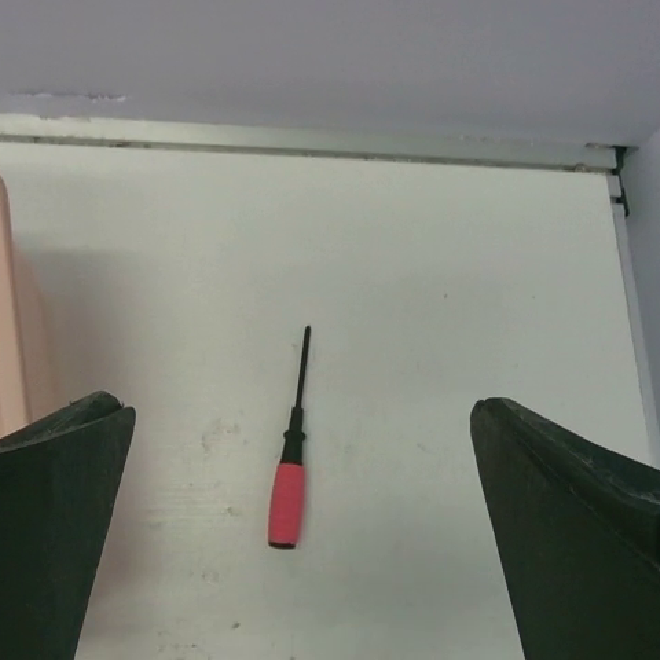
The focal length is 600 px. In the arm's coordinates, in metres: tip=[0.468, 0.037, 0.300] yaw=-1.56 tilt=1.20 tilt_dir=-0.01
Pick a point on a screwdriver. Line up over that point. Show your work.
Screwdriver: at (283, 523)
Spot straight below the gripper: (274, 485)
Error right in the image ≈ 0.007 m
Error up in the image ≈ -0.025 m
Image right, in the arm's axes = (cos(yaw), sin(yaw)) = (cos(-1.56), sin(-1.56)) = (0.011, -1.000)
Image up, in the arm's axes = (-sin(yaw), cos(yaw)) = (1.000, 0.011)
Move = error right × image right + error up × image up = 0.007 × (0.011, -1.000) + (-0.025) × (1.000, 0.011) = (-0.025, -0.007) m
Goal = tip + move = (0.468, 0.037) + (-0.025, -0.007) = (0.443, 0.030) m
Length of the move = √((-0.025)² + (-0.007)²) = 0.026 m
Lined up before the move (within 0.02 m)? 0.026 ≥ 0.02, so no
